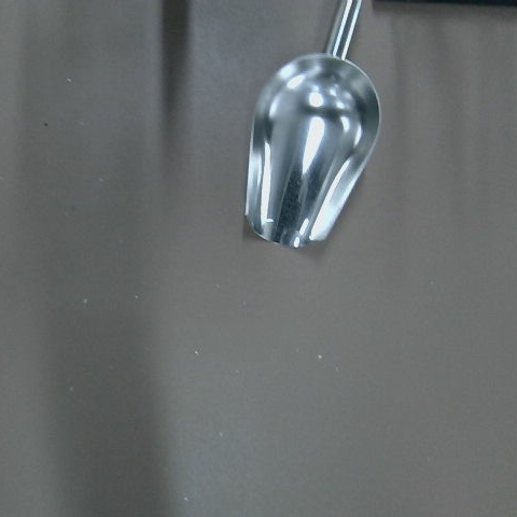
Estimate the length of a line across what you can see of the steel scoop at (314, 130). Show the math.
True span ≈ 19.3 cm
Opposite edges: (295, 247), (331, 28)
Apparent span = √((331 − 295)² + (247 − 28)²) = 222 px
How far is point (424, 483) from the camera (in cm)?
40.9
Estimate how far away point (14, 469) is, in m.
0.41
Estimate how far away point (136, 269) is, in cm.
42.0
